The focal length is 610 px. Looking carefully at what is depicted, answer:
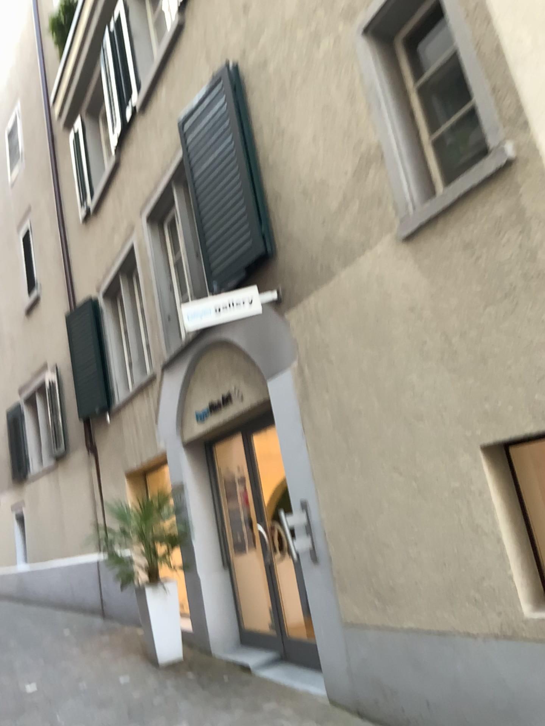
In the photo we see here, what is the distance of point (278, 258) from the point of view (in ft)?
14.0

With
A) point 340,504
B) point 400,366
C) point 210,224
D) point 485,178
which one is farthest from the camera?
point 210,224

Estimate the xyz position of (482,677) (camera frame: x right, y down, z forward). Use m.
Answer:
(0.97, 1.47, 2.83)

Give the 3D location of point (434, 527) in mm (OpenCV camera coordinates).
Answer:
(805, 835, 3062)

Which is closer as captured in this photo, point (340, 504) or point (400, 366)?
point (400, 366)

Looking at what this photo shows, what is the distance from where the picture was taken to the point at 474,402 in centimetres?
281

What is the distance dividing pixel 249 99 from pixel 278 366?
1.99 meters

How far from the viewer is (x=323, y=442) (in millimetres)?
3865

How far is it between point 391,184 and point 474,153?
0.44 m

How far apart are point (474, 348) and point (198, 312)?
225 centimetres

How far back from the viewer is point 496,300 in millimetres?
2676

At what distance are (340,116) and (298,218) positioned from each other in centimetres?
72

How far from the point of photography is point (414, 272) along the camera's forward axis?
312 centimetres

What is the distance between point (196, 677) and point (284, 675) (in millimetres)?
776

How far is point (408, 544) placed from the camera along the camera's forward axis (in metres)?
3.23

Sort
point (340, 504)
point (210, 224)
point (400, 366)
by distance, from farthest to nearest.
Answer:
1. point (210, 224)
2. point (340, 504)
3. point (400, 366)

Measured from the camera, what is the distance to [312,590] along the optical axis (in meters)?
4.04

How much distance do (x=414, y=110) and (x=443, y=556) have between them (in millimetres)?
2366

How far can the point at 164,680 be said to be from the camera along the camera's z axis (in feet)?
16.0

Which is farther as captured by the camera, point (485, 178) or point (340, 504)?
point (340, 504)

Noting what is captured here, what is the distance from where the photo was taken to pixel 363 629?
11.8 feet

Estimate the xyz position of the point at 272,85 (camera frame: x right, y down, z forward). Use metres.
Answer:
(-0.01, -1.93, 4.26)
